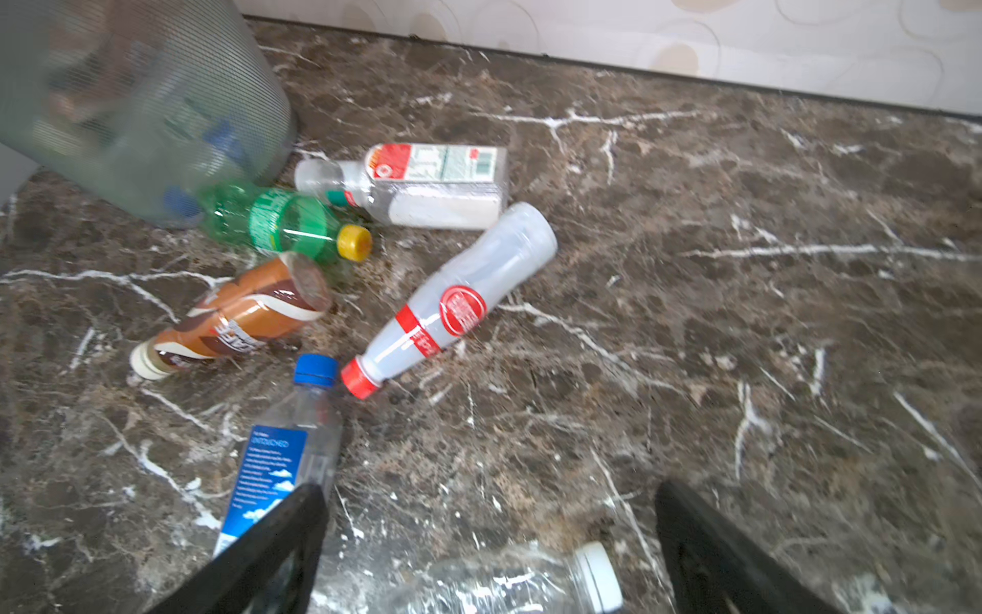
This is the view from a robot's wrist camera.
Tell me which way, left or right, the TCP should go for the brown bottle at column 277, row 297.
left
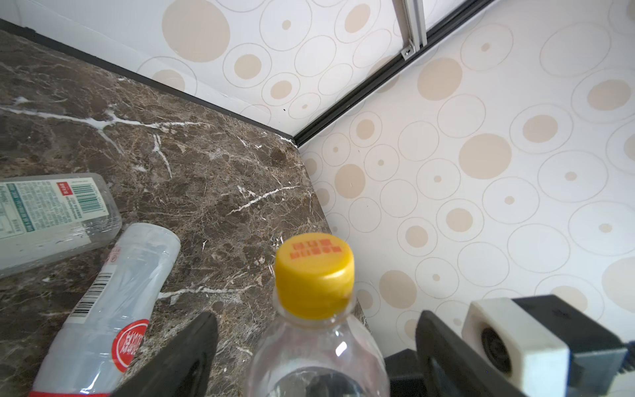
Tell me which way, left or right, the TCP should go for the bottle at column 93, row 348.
left
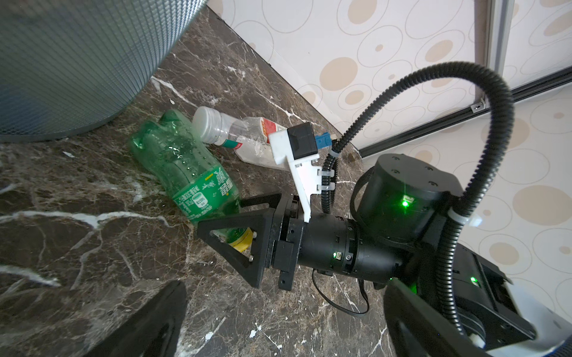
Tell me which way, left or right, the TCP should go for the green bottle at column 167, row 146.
left
